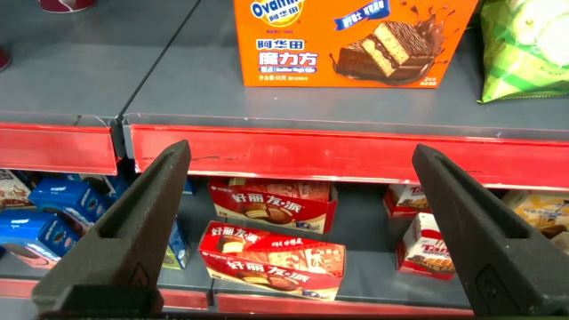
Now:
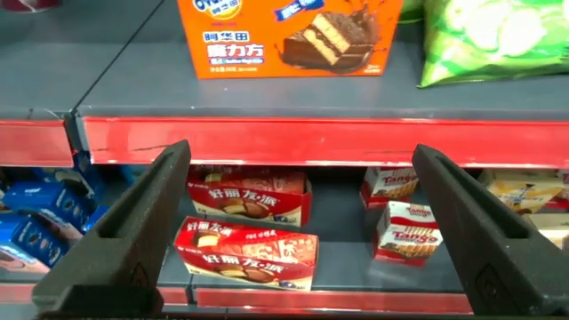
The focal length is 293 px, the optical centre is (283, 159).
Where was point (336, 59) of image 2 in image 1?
[392, 70]
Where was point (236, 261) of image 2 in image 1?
[260, 269]
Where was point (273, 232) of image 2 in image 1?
[299, 240]
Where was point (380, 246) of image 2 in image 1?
[407, 258]
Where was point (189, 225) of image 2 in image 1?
[214, 230]
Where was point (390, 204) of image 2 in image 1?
[420, 215]
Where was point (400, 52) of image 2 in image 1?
[453, 63]
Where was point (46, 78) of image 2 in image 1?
[89, 82]
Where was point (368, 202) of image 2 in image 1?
[392, 211]
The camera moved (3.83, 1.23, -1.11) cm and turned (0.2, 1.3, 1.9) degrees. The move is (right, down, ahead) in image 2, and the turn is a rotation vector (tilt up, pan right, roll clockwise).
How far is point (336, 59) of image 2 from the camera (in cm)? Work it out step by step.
Same point in image 1: (392, 70)
Lens distortion: small
Corrected for the turn = (392, 70) rotated by (-0.2, -1.3, -1.9) degrees = (381, 68)
Disparity in x = 381 - 336 = 45 px
Pixels from centre = 381 - 283 = 98 px
Depth = (focal length * move right - pixels from centre * move ahead) / disparity = (293 * 3.83 - 98 * (-1.11)) / 45 = (1122.19 - (-108.78)) / 45 = 1230.97 / 45 = 27.4 cm
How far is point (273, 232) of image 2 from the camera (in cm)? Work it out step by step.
Same point in image 1: (299, 240)
Lens distortion: small
Corrected for the turn = (299, 240) rotated by (-0.2, -1.3, -1.9) degrees = (295, 241)
Disparity in x = 295 - 273 = 22 px
Pixels from centre = 295 - 283 = 12 px
Depth = (focal length * move right - pixels from centre * move ahead) / disparity = (293 * 3.83 - 12 * (-1.11)) / 22 = (1122.19 - (-13.32)) / 22 = 1135.51 / 22 = 51.6 cm
